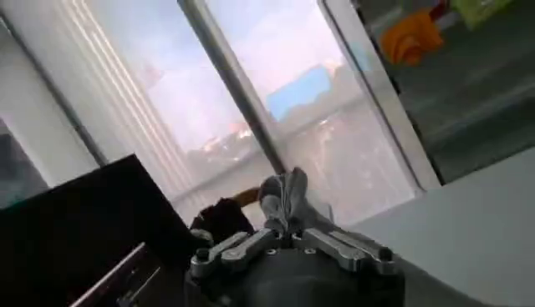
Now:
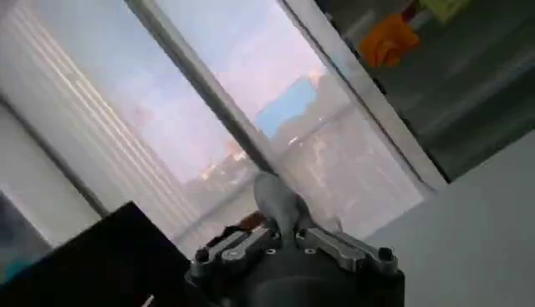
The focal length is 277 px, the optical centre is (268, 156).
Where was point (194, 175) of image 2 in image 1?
[196, 146]
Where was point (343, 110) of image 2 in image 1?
[355, 104]
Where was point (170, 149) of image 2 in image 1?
[177, 115]
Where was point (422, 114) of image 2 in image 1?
[431, 119]
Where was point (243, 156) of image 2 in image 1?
[248, 135]
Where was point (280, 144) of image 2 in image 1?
[286, 128]
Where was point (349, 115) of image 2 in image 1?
[360, 109]
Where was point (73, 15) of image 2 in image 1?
out of view
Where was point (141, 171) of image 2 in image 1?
[146, 132]
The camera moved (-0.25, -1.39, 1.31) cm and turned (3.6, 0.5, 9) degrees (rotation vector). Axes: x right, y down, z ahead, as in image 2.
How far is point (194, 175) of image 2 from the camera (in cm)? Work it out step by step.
In image 1: (196, 146)
Lens distortion: small
With the camera's turn undone = (196, 146) rotated by (-3.6, -0.5, -9) degrees = (194, 175)
Disparity in x = 194 − 194 = 0 px, too small to triangulate
Estimated depth ≈ 192.6 cm
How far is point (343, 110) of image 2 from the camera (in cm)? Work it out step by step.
In image 1: (355, 104)
Lens distortion: small
With the camera's turn undone = (355, 104) rotated by (-3.6, -0.5, -9) degrees = (344, 109)
Disparity in x = 344 − 343 = 1 px, too small to triangulate
Estimated depth ≈ 166.7 cm
